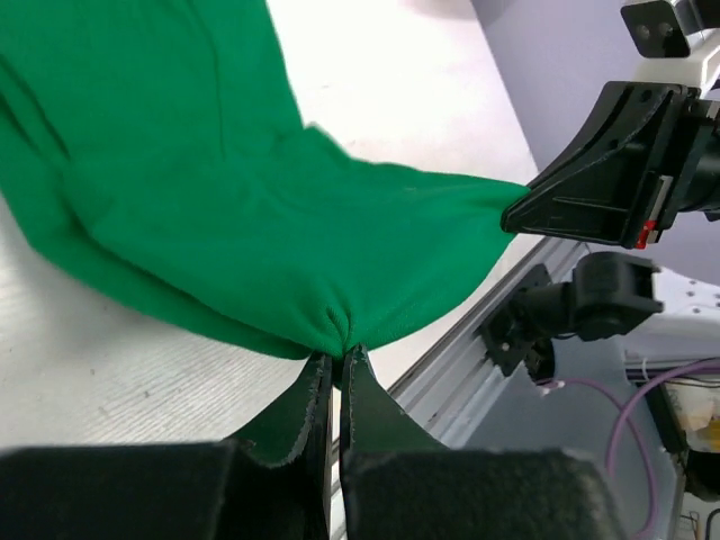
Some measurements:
Nearer to camera: the spot at (521, 71), or the spot at (116, 259)? Looking at the spot at (521, 71) and the spot at (116, 259), the camera sits closer to the spot at (116, 259).
So how far away from us is the spot at (651, 182) in this picture in cm? The spot at (651, 182) has a depth from the camera of 26.9 cm.
depth check: the spot at (100, 415) vs the spot at (620, 52), which is farther In terms of distance to the camera, between the spot at (100, 415) and the spot at (620, 52) the larger belongs to the spot at (620, 52).
Tell me how far into the scene the spot at (174, 235) sits, measured from the camera. Report lengths in cm. Along the camera's viewing axis, the spot at (174, 235) is 25.9 cm out.
What is the distance between the camera and the spot at (180, 203) in cm? The camera is separated from the spot at (180, 203) by 27.8 cm.
